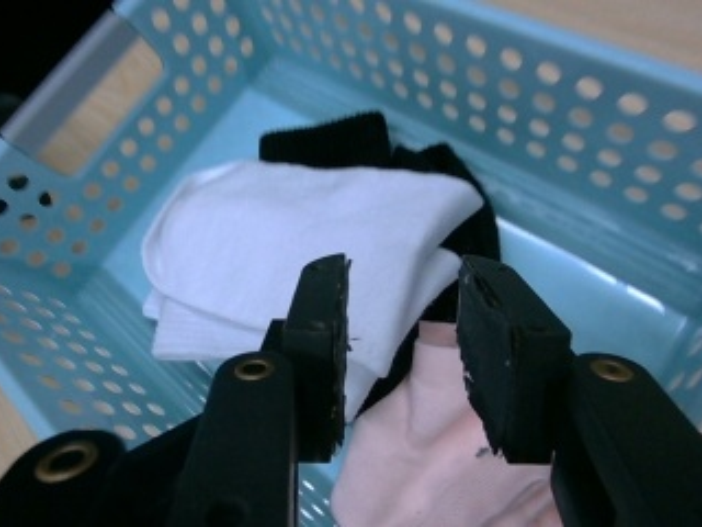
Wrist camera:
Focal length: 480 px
Q: quick q: the black sock at pixel (336, 137) under 14 in from the cam? (Y/N)
A: Y
Q: Guess how far the white sock at pixel (303, 225) is from the lens. Report lengths in inches. Leave out the unit.
A: 8.1
Q: How far does the pink sock at pixel (424, 438) lie from the point of view of this shot in inches? Leave out the unit.
A: 7.2
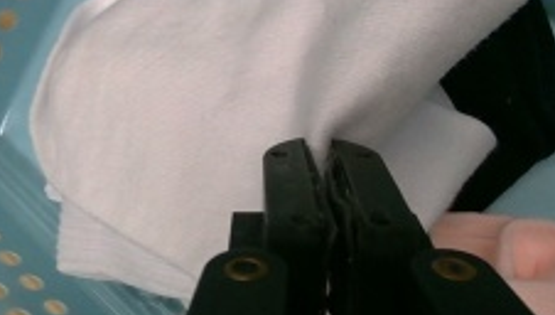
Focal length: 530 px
Q: quick q: the white sock at pixel (241, 102) under 2.2 in from the cam? (Y/N)
A: N
Q: Guess how far the spot at (227, 126) is from the lens. Report lengths in inches. Leave out the unit.
A: 5.3
Q: How far does the spot at (406, 274) lie from the point of view of this shot in inches? Leave out the unit.
A: 2.9
